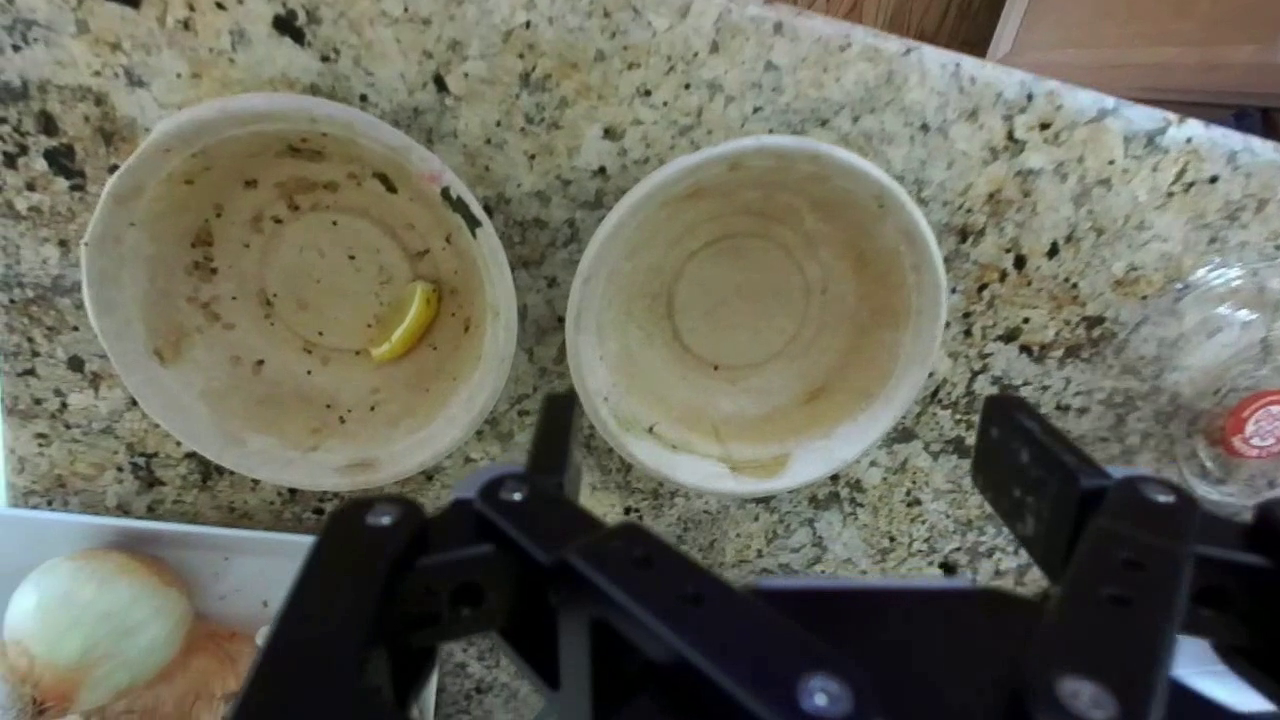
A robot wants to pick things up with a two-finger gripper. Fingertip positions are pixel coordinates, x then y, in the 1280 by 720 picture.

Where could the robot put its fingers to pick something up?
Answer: [[369, 304], [523, 354]]

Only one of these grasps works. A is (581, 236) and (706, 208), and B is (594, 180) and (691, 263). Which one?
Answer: B

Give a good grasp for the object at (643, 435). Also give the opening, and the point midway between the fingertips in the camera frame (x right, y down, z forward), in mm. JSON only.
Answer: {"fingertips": [[649, 483], [703, 372]], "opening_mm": 80, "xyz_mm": [19, 42, 445]}

